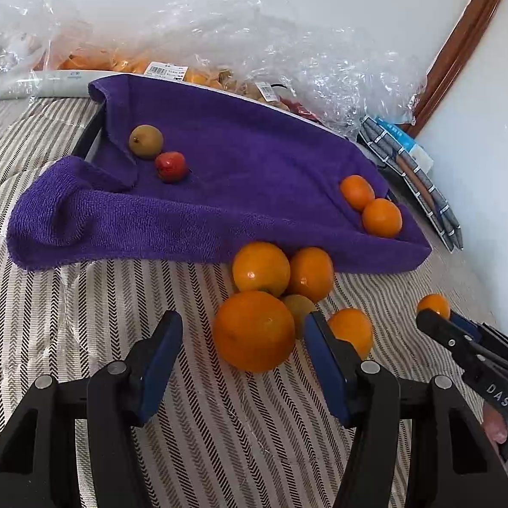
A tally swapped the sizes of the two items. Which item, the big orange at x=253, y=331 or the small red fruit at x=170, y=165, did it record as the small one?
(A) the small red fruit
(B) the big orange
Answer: B
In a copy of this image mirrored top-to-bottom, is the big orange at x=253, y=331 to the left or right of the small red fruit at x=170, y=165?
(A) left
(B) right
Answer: B
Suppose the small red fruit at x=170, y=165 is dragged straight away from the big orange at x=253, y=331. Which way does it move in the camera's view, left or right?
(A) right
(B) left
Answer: B
